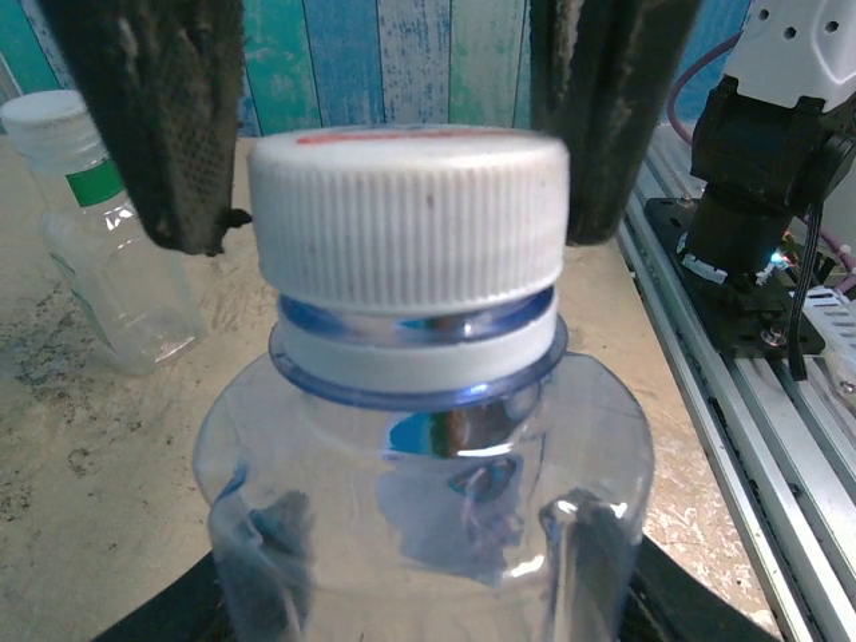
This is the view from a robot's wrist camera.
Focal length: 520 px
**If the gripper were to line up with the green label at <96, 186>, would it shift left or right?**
The green label at <96, 186>? left.

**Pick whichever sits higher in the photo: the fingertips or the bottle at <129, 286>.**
In the photo, the bottle at <129, 286> appears higher than the fingertips.

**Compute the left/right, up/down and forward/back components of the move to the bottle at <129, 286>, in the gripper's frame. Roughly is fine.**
The TCP reaches the bottle at <129, 286> after a tool-frame translation of 7 inches left, 2 inches down and 8 inches forward.

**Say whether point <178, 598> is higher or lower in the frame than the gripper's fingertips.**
Point <178, 598> is lower in the frame.

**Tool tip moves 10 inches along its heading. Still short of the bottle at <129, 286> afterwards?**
no

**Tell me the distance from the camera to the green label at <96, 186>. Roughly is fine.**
The green label at <96, 186> sits about 11 inches away.

